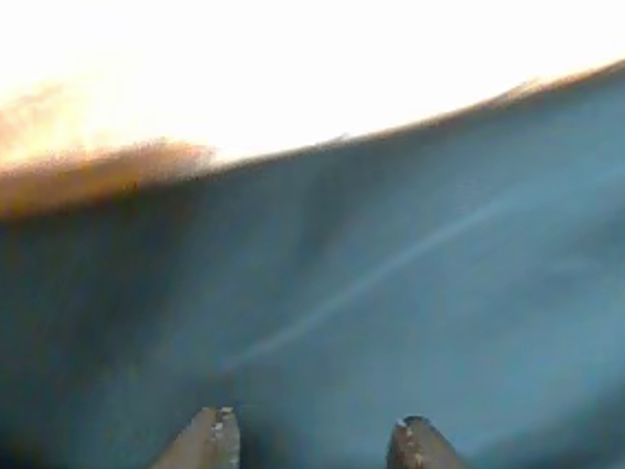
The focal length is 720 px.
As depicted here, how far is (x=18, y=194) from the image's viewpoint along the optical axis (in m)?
0.172

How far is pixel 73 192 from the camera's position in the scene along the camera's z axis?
174mm

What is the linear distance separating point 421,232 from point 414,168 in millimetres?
18

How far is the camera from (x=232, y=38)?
0.171 meters

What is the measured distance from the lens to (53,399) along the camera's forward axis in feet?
0.618

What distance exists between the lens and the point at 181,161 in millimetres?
177

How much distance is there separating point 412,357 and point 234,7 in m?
0.107

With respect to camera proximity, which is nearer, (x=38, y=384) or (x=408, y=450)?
(x=408, y=450)

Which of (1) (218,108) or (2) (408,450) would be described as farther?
(1) (218,108)

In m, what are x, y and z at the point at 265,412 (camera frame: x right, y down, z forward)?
(-0.013, 0.049, 0.200)

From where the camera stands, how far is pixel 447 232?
7.74 inches

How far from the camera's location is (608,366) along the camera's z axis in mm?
218

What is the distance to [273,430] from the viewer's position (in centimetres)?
20.2

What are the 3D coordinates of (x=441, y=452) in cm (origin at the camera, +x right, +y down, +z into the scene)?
(1.4, 2.4, 8.0)

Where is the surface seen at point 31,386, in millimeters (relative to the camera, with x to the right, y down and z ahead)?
(-72, 39, 187)

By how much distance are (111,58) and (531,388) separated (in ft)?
0.493

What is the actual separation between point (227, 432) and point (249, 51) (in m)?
0.107

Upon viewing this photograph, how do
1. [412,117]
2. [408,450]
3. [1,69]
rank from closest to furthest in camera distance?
[408,450]
[1,69]
[412,117]

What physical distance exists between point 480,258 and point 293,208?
5.6 cm

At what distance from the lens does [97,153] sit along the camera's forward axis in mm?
173

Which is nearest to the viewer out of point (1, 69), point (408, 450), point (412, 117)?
point (408, 450)

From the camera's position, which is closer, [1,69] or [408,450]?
[408,450]

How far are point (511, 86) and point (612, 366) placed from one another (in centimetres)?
9.3
